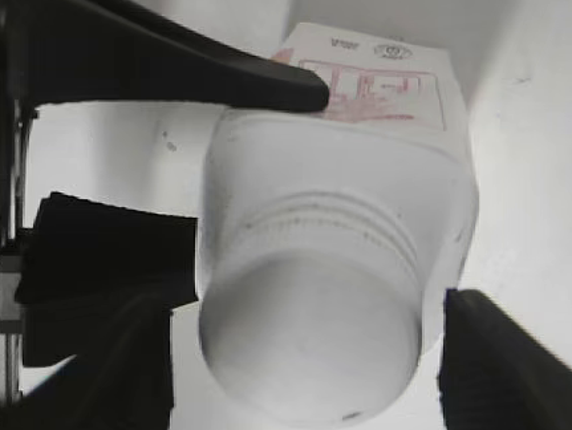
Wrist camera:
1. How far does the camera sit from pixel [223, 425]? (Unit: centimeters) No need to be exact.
Around 29 cm.
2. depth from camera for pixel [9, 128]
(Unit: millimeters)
Its depth is about 150 mm.
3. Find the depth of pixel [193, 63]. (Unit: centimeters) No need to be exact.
14 cm.
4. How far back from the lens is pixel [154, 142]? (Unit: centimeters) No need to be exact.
I'd say 24 cm.
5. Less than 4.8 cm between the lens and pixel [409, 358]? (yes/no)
No.
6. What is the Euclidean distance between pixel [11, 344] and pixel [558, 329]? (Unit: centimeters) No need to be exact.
The distance is about 18 cm.
